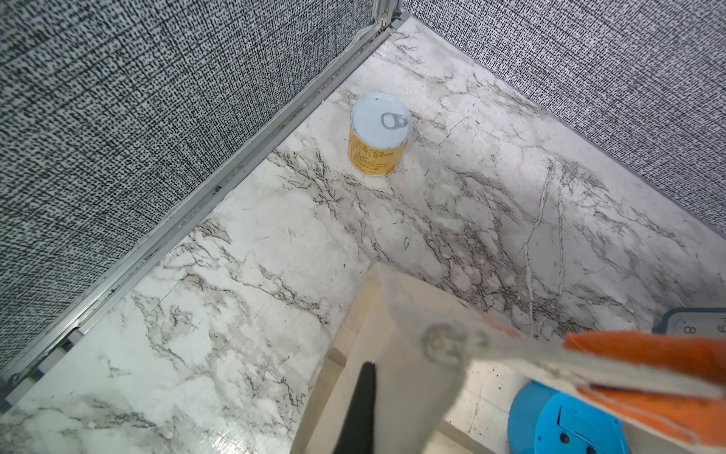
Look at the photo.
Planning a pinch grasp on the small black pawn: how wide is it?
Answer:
Not found.
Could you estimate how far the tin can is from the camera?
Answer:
29.2 centimeters.
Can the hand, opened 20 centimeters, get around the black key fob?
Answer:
Not in the image.
